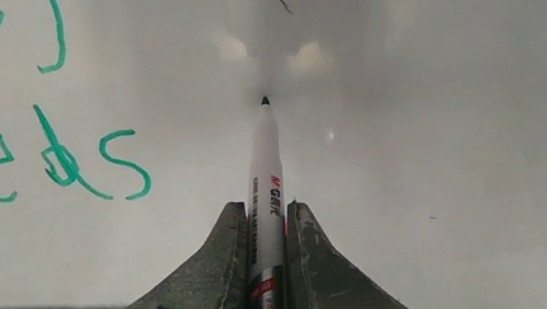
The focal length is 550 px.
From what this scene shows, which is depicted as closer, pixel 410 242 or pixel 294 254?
pixel 294 254

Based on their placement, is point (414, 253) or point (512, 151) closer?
point (512, 151)

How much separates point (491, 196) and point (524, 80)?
0.05 meters

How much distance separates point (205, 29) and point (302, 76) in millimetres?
37

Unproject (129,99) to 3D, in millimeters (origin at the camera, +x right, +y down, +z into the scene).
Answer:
(-52, -20, 196)

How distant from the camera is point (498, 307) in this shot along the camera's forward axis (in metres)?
0.25

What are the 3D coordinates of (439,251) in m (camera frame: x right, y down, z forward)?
(0.071, 0.041, 0.235)

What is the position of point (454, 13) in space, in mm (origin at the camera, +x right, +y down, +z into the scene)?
(58, -45, 176)

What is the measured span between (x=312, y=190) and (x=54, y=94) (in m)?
0.10

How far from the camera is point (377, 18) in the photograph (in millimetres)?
177

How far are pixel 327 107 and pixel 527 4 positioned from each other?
73mm

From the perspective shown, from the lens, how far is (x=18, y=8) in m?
0.18

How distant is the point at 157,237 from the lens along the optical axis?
0.23 metres

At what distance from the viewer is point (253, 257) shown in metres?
0.10

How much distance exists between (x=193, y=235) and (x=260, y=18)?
10.0 centimetres

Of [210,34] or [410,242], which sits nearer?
[210,34]

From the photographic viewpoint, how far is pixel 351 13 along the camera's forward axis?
17.7cm

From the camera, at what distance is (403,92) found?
0.630 ft

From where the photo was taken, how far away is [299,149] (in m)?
0.21

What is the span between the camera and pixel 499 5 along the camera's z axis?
0.17m

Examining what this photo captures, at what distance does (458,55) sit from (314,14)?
0.05 meters

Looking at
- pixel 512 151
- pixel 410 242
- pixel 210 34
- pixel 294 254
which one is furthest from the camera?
pixel 410 242

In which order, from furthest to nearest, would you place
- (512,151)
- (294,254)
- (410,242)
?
1. (410,242)
2. (512,151)
3. (294,254)
